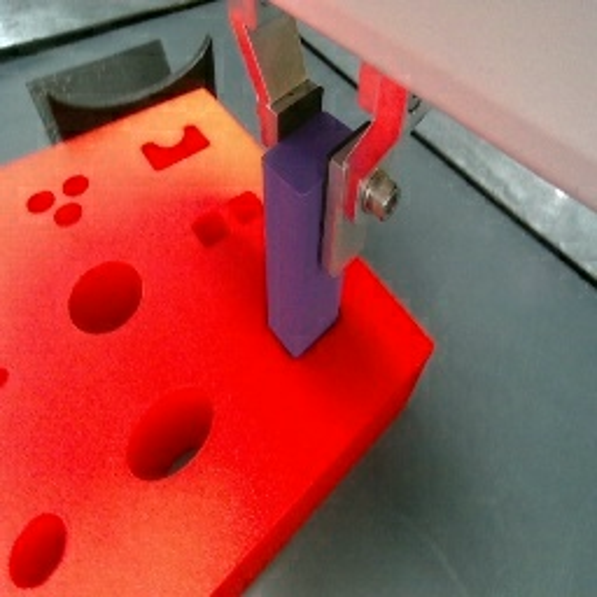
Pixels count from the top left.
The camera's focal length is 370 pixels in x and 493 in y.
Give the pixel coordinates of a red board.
(236, 409)
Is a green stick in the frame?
Nope
